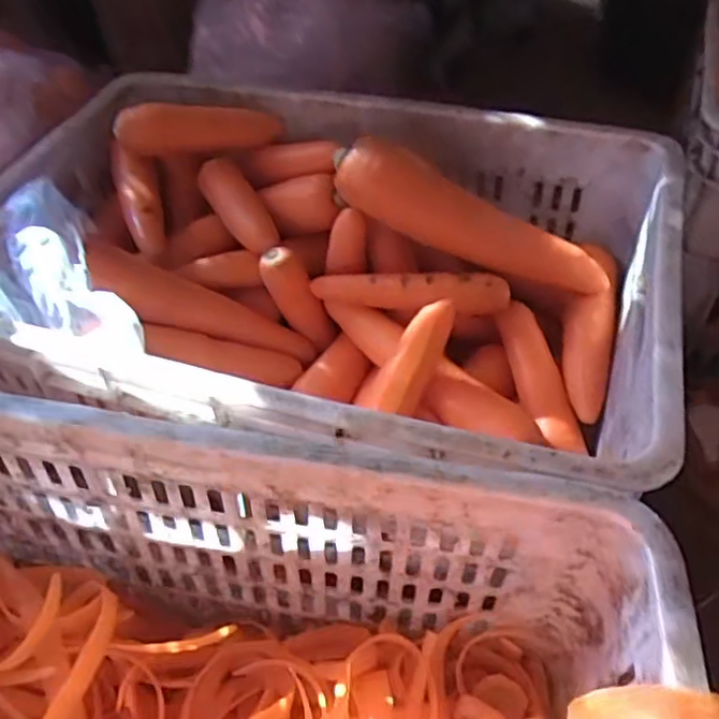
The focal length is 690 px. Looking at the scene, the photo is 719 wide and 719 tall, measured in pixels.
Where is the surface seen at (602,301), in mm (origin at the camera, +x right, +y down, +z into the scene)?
(208, -50, 592)

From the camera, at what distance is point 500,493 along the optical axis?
334 mm

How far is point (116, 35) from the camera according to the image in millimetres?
1382

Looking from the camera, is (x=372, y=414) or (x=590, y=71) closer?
(x=372, y=414)

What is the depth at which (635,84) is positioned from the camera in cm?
140.8

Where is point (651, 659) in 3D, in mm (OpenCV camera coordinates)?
(125, 128, 296)

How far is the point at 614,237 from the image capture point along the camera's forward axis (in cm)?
64.0

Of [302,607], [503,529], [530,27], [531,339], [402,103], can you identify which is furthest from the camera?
[530,27]

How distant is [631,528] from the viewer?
323mm

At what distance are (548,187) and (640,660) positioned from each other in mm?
441

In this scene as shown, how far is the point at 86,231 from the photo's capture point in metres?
0.533

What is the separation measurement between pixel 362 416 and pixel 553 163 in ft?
1.183

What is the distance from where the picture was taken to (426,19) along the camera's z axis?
78.7 cm

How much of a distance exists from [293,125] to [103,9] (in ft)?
2.858

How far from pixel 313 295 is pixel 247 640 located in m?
0.284

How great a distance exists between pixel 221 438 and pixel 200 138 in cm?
38.7

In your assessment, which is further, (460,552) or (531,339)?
(531,339)

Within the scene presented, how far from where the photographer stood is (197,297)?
0.575m

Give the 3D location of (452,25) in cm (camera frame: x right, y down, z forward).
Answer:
(18.0, -64.9, 134.3)

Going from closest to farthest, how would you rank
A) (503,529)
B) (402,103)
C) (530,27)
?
(503,529), (402,103), (530,27)

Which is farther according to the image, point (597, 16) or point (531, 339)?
point (597, 16)

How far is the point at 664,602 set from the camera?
0.978 ft

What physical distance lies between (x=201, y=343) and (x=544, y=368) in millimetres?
284
